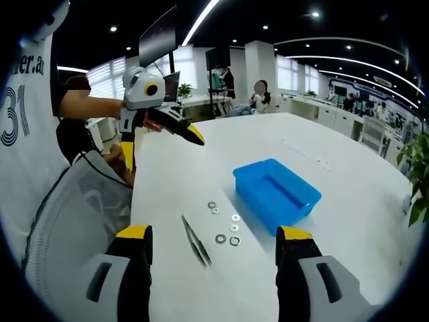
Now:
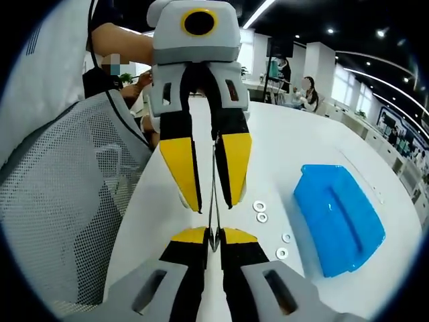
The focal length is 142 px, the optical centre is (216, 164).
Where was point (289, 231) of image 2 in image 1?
[236, 213]
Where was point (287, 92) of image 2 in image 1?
[233, 98]
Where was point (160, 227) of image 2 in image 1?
[154, 234]
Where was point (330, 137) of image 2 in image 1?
[272, 132]
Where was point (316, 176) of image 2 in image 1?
[248, 173]
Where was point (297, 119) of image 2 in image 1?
[239, 126]
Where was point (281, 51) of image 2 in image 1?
[219, 63]
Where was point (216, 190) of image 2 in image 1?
[182, 202]
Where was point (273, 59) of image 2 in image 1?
[213, 71]
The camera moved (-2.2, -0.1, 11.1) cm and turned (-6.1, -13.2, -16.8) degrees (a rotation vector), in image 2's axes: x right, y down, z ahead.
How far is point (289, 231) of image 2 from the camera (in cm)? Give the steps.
In image 1: (236, 213)
Lens distortion: too large to triangulate
Depth ≈ 15.3 cm
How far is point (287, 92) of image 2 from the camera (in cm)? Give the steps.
In image 1: (233, 98)
Lens distortion: too large to triangulate
Depth ≈ 190.0 cm
